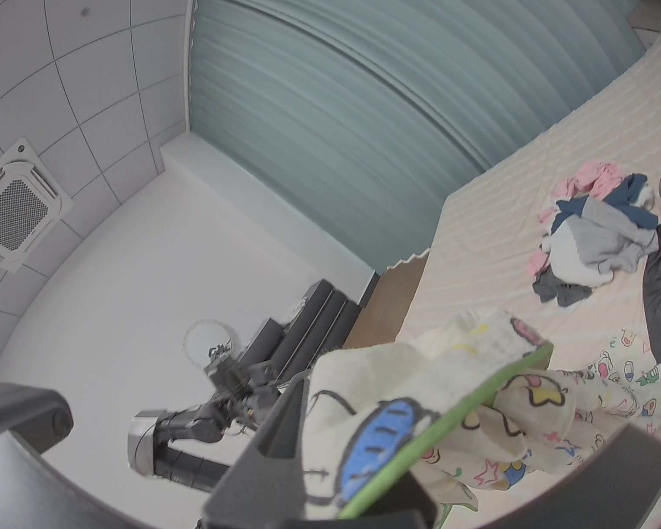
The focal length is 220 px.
<question>Which one is more in the foreground, point (442, 291) or point (468, 156)?</question>
<answer>Closer: point (442, 291)</answer>
<question>Which one is more in the foreground, point (386, 136) or point (368, 308)?</question>
<answer>Closer: point (386, 136)</answer>
<question>Which one is more in the foreground, point (421, 136) or point (294, 289)?</question>
<answer>Closer: point (421, 136)</answer>
<question>Depth of point (346, 304) from the viewer?</question>
<answer>I'd estimate 2.34 meters.</answer>
<question>how far apart point (442, 291) and point (421, 136)</question>
<answer>Straight line: 1.02 meters.</answer>
<question>If you stretched a string from point (386, 136) straight to point (468, 156), how long would it be?</question>
<answer>Just about 0.55 meters.</answer>
